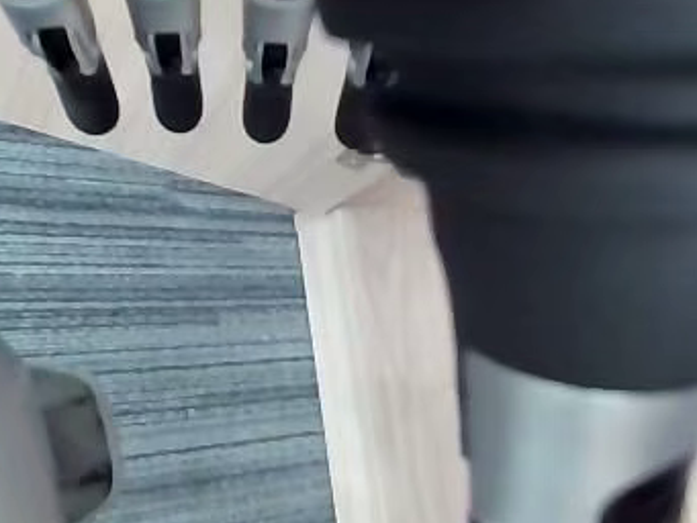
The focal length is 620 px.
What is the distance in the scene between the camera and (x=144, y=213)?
1.568ft

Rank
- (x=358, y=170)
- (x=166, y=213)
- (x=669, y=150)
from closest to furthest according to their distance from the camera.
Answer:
(x=669, y=150) < (x=358, y=170) < (x=166, y=213)

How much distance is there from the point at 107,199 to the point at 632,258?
46.9 centimetres

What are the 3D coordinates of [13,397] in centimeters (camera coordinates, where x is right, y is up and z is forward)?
(-4.1, -1.7, 7.1)

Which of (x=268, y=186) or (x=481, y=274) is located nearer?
(x=481, y=274)

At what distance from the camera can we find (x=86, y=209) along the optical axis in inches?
17.84

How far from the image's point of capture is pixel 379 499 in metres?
0.463

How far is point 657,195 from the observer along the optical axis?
0.151ft

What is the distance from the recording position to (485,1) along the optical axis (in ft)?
0.146

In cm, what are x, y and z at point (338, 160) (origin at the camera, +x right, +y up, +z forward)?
(-0.8, 6.9, 41.9)

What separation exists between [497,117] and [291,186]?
422mm

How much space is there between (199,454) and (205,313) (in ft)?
0.357

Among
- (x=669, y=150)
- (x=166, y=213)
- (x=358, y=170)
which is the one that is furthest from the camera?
(x=166, y=213)

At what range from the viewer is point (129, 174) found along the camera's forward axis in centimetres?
48.0

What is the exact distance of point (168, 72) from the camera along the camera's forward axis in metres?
0.132

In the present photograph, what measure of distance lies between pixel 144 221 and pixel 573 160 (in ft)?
1.531

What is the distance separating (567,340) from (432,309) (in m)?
0.486

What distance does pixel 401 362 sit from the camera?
501mm

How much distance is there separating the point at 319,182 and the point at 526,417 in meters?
0.411

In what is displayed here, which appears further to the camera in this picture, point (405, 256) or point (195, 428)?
point (405, 256)

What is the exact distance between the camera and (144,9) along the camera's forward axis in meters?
0.116

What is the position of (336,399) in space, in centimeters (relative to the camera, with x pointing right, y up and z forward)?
(-1.1, -11.3, 51.3)

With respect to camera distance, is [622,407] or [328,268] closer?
[622,407]
